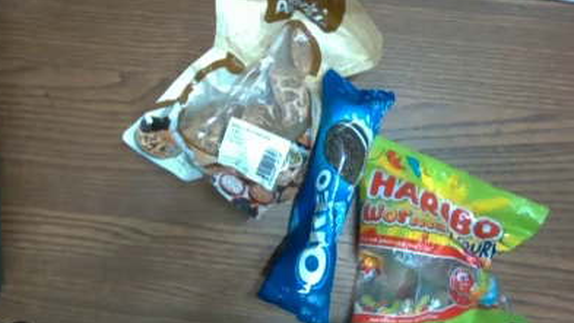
> How far does the point at <495, 319> lie from the point of view of this shot?
a: 27.7in b: 53.3in c: 14.4in d: 7.5in
c
> For this image, determine the depth of the point at <392, 208>.
a: 26.1in b: 8.0in c: 14.4in
c
> Estimate depth: the point at <564, 113>.
a: 31.0in b: 16.5in
b
> Measure the point at <152, 162> to the point at <564, 113>, straight line.
a: 24.5in b: 13.9in
b
> Estimate, in the real 3D scene, the distance from the point at <392, 208> to the point at <383, 47>.
a: 16.5in b: 28.3in c: 9.7in d: 5.6in
d
> What's the distance to the point at <383, 47> from the camera position?
a: 16.5in b: 25.9in
a
> How far is the point at <100, 24> to the point at <95, 266>?
a: 8.2in b: 4.7in
a
